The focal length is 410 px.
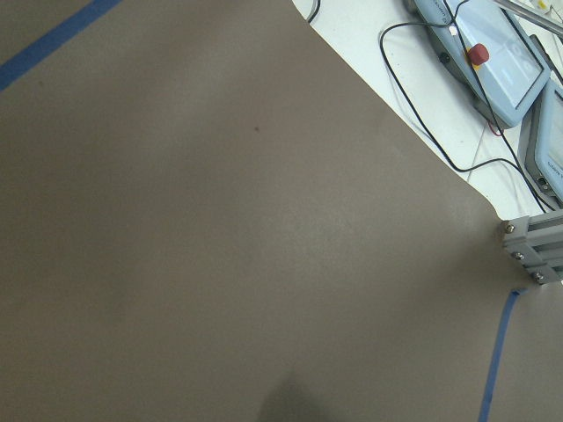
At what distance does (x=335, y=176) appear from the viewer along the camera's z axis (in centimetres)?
30.8

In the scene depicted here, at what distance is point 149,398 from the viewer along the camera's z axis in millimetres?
205

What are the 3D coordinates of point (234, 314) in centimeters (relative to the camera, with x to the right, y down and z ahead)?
(-2.8, 5.9, 23.8)

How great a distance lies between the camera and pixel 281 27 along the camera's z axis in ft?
1.05

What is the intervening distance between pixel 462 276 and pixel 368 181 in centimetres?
12.0

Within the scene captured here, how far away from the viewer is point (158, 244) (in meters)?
0.23

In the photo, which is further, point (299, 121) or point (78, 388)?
point (299, 121)

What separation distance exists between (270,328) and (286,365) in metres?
0.02

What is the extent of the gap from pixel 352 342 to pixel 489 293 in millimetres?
164

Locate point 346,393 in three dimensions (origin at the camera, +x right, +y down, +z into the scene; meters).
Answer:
(0.041, 0.115, 0.261)

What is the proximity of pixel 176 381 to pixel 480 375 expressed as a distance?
0.819 feet

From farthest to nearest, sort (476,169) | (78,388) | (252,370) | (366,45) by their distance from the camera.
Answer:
(476,169), (366,45), (252,370), (78,388)

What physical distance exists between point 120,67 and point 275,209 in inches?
5.05

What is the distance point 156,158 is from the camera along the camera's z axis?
0.789 ft

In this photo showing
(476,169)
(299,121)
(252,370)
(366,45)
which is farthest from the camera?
(476,169)

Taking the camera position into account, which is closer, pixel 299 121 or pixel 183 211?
pixel 183 211

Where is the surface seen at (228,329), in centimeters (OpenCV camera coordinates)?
(-3.1, 6.6, 23.4)

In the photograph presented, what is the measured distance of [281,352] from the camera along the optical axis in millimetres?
246

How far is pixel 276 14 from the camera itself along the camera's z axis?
12.62 inches

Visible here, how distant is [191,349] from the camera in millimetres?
221

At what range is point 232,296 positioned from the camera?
0.791 ft

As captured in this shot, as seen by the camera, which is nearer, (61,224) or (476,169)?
(61,224)
